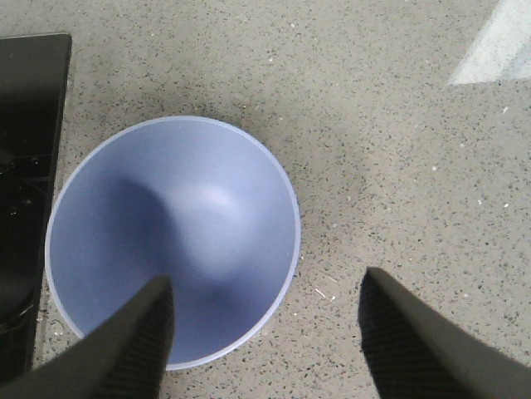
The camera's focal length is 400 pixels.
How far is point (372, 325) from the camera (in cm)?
10.5
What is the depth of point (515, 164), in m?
0.314
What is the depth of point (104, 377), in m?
0.068
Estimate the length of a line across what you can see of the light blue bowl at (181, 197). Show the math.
Physical span: about 14.8 cm
Opposite edges: (60, 194), (290, 281)
Apparent span = sqrt((290 - 60)^2 + (281 - 194)^2) = 246 px
